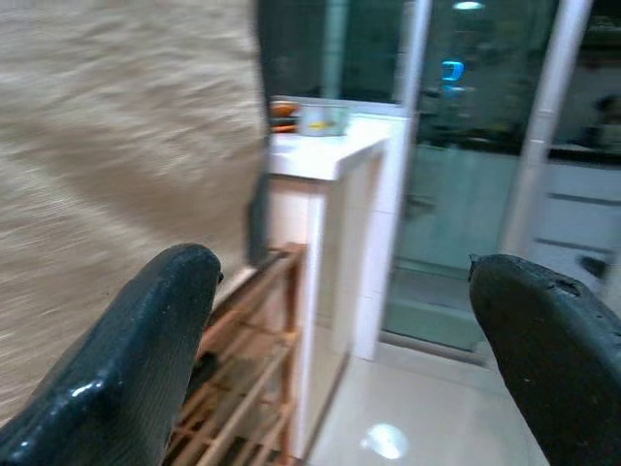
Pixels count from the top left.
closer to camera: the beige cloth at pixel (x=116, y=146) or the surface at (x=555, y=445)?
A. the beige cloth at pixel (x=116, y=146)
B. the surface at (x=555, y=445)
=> B.
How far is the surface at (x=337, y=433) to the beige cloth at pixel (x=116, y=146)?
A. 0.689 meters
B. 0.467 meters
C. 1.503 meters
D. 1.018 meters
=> D.
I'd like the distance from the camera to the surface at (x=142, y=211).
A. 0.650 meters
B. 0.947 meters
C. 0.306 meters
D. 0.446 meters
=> C.
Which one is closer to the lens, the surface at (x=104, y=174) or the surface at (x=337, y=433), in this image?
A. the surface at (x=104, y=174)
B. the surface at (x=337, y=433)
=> A.
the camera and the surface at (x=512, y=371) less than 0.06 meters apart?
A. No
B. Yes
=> A.
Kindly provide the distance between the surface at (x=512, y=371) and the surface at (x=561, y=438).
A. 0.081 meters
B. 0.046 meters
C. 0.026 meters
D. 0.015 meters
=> D.
